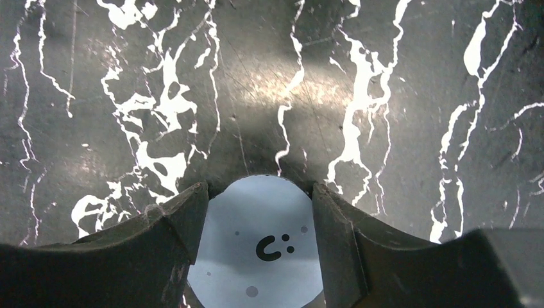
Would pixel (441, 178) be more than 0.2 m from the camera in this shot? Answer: no
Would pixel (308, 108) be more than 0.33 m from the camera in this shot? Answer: no
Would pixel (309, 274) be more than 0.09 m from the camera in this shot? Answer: yes
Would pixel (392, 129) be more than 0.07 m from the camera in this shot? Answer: yes
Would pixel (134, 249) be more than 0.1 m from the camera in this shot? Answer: no
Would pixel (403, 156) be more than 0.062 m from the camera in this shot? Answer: yes
